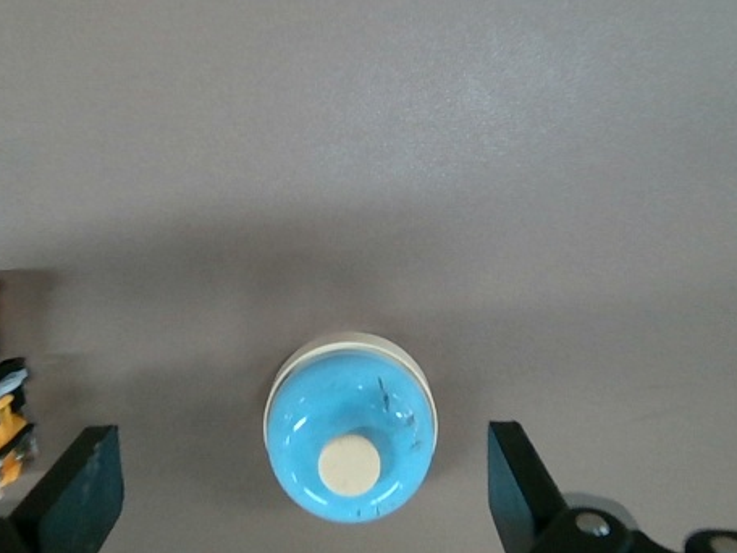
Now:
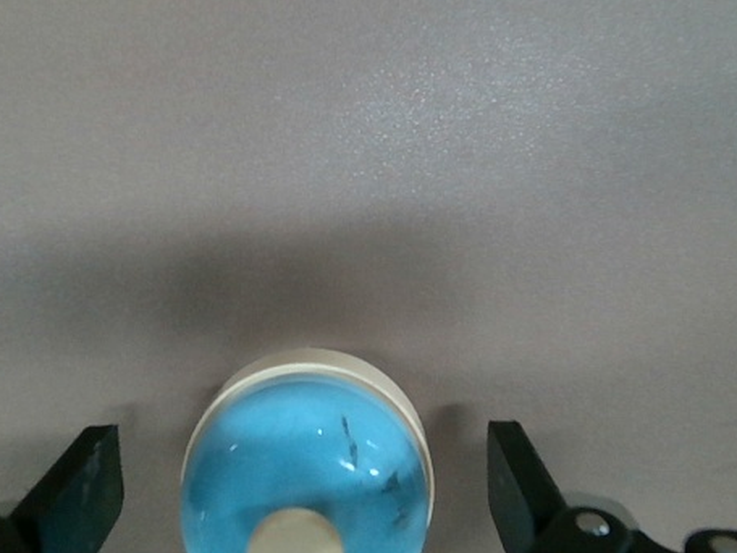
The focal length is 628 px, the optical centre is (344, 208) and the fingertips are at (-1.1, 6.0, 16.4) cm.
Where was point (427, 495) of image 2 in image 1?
[433, 430]
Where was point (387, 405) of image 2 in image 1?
[405, 370]
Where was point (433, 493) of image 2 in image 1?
[437, 428]
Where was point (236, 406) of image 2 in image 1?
[303, 371]
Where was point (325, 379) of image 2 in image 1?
[362, 352]
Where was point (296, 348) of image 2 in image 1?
[340, 331]
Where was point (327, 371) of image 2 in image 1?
[364, 347]
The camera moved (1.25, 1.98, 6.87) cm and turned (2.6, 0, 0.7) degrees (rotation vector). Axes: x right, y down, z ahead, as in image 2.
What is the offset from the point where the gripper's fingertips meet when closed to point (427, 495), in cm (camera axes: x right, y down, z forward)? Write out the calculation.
In image 1: (433, 430)
Lens distortion: small
With the camera's turn undone = (433, 430) rotated by (-2.6, 0, -0.7) degrees = (437, 461)
Disparity in y = 461 - 495 = -34 px
Pixels from centre = 461 - 208 = 253 px
Depth = (focal length × move down - pixels from centre × move ahead) / disparity = (628 × 1.98 - 253 × 6.87) / (-34) = (1243.44 - 1738.11) / (-34) = -494.67 / (-34) = 14.5 cm
Right of the camera = (x - centre x) × depth / focal length = (427 - 344) × 14.5 / 628 = 1.9 cm
Down from the camera = (y - centre y) × depth / focal length = (495 - 208) × 14.5 / 628 = 6.6 cm
Offset = (right, down, depth) - fingertips = (1.9, 6.6, 14.5) - (-1.1, 6.0, 16.4) = (3.0, 0.6, -1.9) cm
Between the fingers? maybe
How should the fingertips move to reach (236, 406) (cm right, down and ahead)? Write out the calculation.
In image 1: (303, 371)
Lens distortion: small
With the camera's turn undone = (303, 371) rotated by (-2.6, 0, -0.7) degrees = (305, 402)
Disparity in x = 305 - 236 = 69 px
Pixels from centre = 305 - 344 = -39 px
Depth = (focal length × move right - pixels from centre × move ahead) / disparity = (628 × 1.25 - (-39) × 6.87) / 69 = (785 - (-267.93)) / 69 = 1052.93 / 69 = 15.3 cm
Right of the camera = (x - centre x) × depth / focal length = (236 - 344) × 15.3 / 628 = -2.6 cm
Down from the camera = (y - centre y) × depth / focal length = (406 - 208) × 15.3 / 628 = 4.8 cm
Offset = (right, down, depth) - fingertips = (-2.6, 4.8, 15.3) - (-1.1, 6.0, 16.4) = (-1.5, -1.2, -1.1) cm
Between the fingers? maybe
